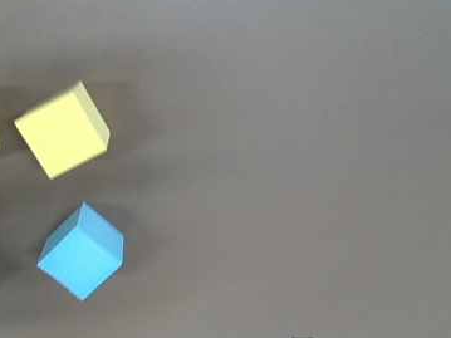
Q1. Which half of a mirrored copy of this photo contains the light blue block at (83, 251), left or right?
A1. right

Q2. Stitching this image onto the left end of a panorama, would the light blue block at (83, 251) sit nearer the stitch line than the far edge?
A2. no

